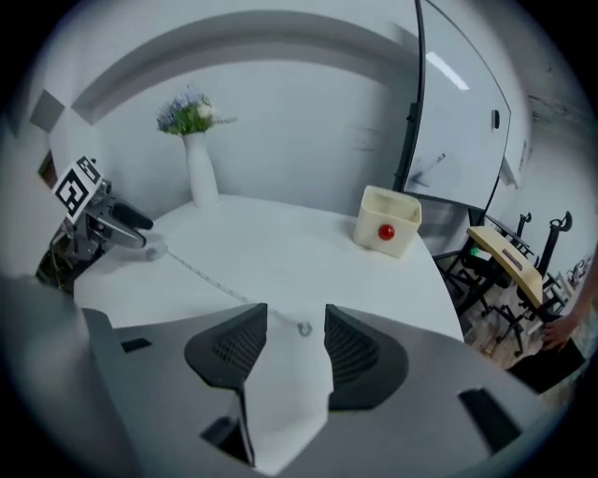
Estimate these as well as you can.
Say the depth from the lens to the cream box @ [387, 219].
23.6 centimeters
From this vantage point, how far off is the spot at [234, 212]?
39.7 centimeters
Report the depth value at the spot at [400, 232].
23.3 centimeters
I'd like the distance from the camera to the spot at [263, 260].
24.8 centimeters
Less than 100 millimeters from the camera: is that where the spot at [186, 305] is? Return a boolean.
false
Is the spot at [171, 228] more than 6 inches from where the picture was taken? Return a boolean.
true
